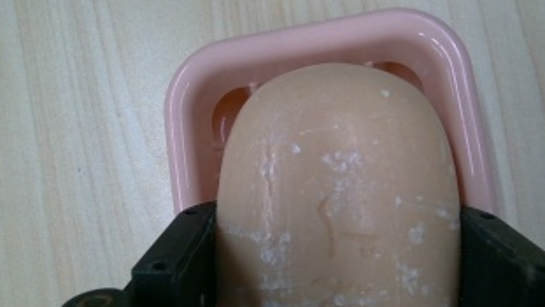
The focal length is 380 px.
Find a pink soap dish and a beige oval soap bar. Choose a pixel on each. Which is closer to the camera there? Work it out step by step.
Pink soap dish: at (395, 39), depth ≈ 10.1 cm
Beige oval soap bar: at (339, 213), depth ≈ 7.4 cm
Compare the depths: 7.4 < 10.1
Answer: beige oval soap bar
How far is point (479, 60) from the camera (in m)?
0.130
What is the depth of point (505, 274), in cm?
7.0
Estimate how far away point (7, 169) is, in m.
0.146
